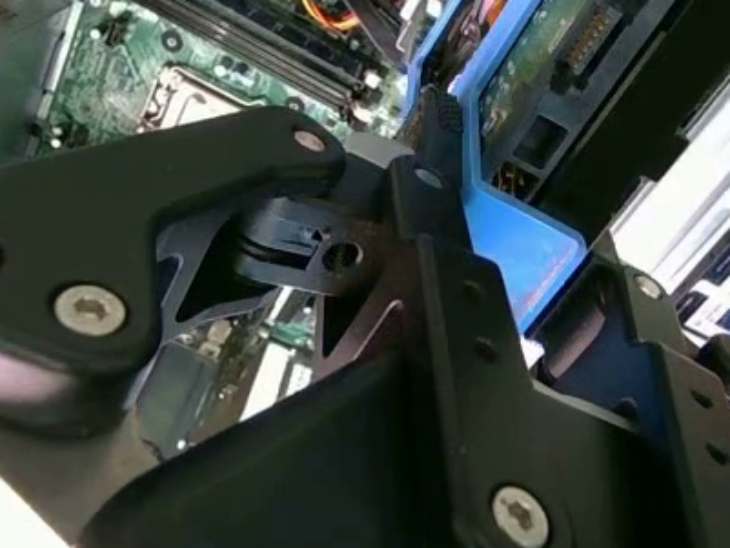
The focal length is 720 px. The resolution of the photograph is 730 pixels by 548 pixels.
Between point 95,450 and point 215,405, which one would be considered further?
point 215,405

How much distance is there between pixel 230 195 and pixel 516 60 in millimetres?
73

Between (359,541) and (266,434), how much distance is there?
0.045ft

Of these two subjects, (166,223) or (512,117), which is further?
(512,117)

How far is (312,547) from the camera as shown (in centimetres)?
6.5

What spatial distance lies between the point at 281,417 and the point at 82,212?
32 mm

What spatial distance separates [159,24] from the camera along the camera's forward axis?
0.40 m

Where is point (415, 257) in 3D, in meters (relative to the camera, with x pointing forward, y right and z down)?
(0.094, 0.007, -0.002)

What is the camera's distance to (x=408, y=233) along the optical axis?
10.3 cm

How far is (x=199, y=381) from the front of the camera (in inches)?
18.22

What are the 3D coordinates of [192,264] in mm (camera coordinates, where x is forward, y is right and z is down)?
(102, -23, -1)

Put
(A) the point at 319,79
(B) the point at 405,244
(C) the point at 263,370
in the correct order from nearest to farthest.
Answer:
(B) the point at 405,244 < (A) the point at 319,79 < (C) the point at 263,370

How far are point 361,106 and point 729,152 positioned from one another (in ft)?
0.74

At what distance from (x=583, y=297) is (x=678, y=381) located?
1.32 inches

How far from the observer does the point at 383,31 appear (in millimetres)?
320

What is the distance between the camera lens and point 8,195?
0.261ft

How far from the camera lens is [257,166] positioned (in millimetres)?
102

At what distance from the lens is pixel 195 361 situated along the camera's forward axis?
473mm

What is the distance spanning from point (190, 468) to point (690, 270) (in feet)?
1.49

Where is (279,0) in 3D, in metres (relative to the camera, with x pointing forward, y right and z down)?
(0.373, -0.045, -0.143)

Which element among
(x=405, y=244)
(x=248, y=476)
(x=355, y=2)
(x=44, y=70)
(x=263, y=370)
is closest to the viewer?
(x=248, y=476)

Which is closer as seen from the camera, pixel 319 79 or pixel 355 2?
pixel 355 2

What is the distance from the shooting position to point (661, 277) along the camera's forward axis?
46.8 cm
